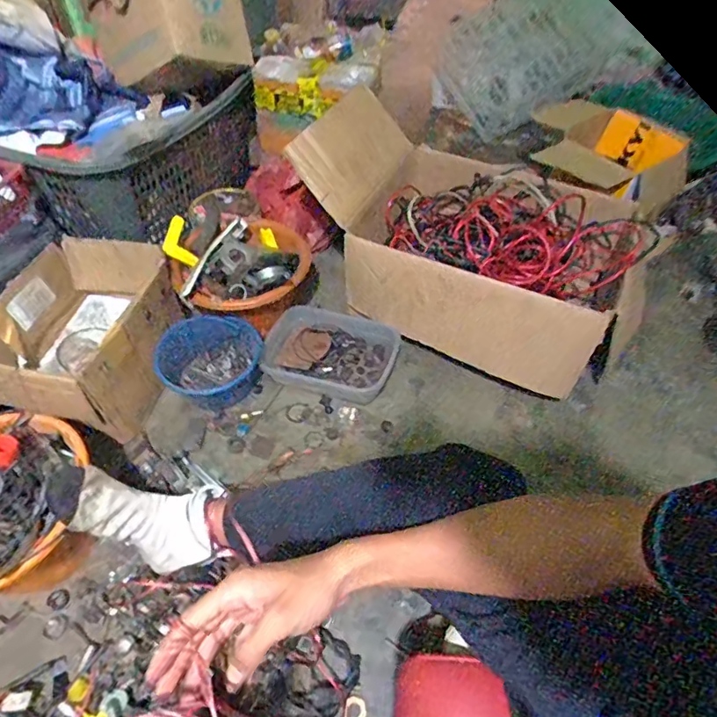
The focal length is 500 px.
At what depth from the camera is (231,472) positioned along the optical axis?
85.8cm

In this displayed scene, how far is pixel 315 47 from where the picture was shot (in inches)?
46.73

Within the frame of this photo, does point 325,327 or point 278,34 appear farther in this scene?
point 278,34

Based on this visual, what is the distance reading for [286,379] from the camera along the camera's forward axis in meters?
0.932

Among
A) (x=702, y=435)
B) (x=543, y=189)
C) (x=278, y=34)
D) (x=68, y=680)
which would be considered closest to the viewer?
(x=68, y=680)

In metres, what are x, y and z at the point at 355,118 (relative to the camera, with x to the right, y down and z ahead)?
(-0.006, -0.495, 1.035)

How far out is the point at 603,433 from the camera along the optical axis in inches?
36.57

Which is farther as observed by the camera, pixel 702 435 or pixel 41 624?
pixel 702 435

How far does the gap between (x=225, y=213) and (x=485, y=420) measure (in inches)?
26.74

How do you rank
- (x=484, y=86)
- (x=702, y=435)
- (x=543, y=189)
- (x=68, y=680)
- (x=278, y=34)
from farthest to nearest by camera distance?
(x=484, y=86)
(x=278, y=34)
(x=543, y=189)
(x=702, y=435)
(x=68, y=680)

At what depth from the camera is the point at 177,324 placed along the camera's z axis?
3.076 ft

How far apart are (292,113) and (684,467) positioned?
106.5 cm

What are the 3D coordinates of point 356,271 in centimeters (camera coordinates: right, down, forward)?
(-0.4, -16.9, 97.2)

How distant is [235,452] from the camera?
2.903 ft

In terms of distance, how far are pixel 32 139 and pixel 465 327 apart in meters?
0.870

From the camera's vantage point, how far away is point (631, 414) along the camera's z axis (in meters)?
0.961

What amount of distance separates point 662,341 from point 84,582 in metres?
1.045

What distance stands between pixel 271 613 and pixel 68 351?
71.0cm

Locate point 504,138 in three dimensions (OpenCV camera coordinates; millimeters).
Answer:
(469, -706, 1614)

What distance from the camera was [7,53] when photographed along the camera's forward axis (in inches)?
38.30

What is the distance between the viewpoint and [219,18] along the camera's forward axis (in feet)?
3.130

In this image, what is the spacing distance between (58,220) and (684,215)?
4.511ft

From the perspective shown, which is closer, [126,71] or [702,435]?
[702,435]
